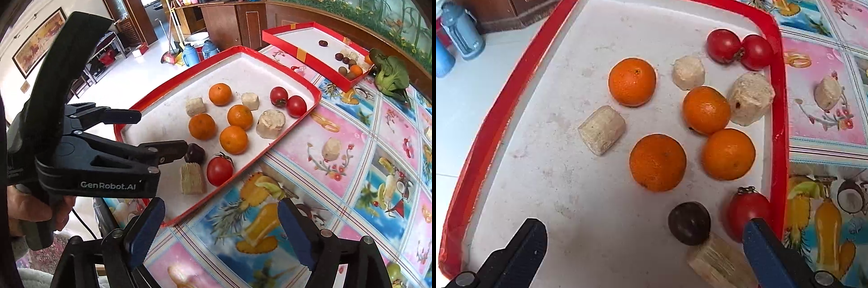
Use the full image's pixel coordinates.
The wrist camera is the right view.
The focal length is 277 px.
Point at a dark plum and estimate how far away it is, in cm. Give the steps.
Pixel: (689, 223)
Opposite edges: (667, 223), (711, 223)
Size in pixels = 711 - 667 = 44 px
Physical size ≈ 2.6 cm
Depth = focal length × physical size / size in pixels = 277 × 2.6 / 44 = 16.4 cm
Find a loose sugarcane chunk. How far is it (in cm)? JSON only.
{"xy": [827, 92], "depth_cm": 20.9}
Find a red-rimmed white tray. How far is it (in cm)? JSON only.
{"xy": [780, 102], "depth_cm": 20.0}
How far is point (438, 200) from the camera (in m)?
0.951
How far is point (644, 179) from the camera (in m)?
0.163
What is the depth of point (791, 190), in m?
0.193
